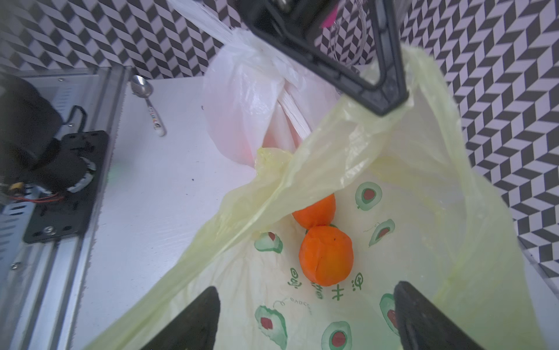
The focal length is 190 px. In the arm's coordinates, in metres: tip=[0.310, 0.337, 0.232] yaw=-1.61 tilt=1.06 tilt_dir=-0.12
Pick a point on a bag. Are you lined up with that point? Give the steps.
Bag: pixel (292, 314)
Spot straight below the gripper: (270, 310)
Error right in the picture ≈ 0.028 m
Error up in the picture ≈ -0.003 m
Picture right, in the arm's axes = (cos(yaw), sin(yaw)) = (cos(-1.61), sin(-1.61)) = (-0.039, -0.999)
Picture up, in the arm's axes = (-sin(yaw), cos(yaw)) = (0.999, -0.039)
Move = error right · picture right + error up · picture up = 0.028 · (-0.039, -0.999) + (-0.003) · (0.999, -0.039) = (-0.004, -0.028) m
Goal = tip + move = (0.310, 0.337) + (-0.004, -0.028) = (0.306, 0.309) m
Length of the move = √((-0.004)² + (-0.028)²) = 0.028 m
Lined up (within 0.02 m)? 0.028 ≥ 0.02, so no
